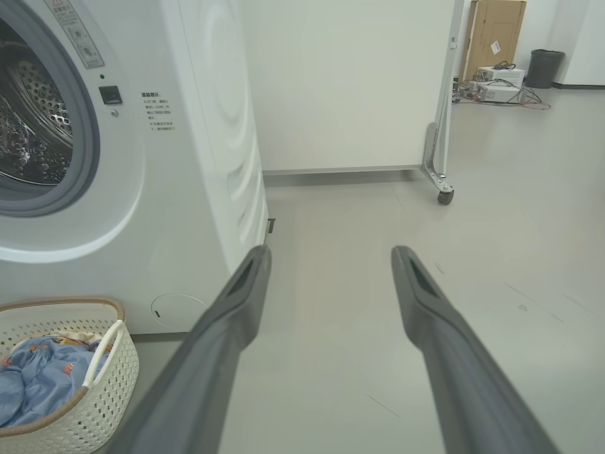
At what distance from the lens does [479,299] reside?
0.69 meters

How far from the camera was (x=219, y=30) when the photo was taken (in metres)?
0.54

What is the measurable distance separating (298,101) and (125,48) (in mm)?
736

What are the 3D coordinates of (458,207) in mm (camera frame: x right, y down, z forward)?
(524, -67, 1041)

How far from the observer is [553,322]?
0.62 m

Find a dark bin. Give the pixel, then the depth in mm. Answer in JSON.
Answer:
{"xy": [543, 68], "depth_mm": 2618}

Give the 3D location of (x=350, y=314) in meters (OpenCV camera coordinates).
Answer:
(0.105, 0.195, 0.686)

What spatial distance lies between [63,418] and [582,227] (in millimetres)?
1304

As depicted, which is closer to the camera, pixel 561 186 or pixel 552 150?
pixel 561 186

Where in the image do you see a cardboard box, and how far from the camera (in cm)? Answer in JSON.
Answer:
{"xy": [491, 32], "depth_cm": 265.5}

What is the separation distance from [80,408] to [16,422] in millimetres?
124

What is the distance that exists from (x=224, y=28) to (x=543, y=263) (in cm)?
91.0

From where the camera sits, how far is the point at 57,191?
18.47 inches

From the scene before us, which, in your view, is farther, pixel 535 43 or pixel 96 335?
pixel 535 43

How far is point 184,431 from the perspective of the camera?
0.180 ft

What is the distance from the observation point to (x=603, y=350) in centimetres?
55.5

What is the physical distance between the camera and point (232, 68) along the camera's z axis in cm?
63.5

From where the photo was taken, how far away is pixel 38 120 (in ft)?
2.41
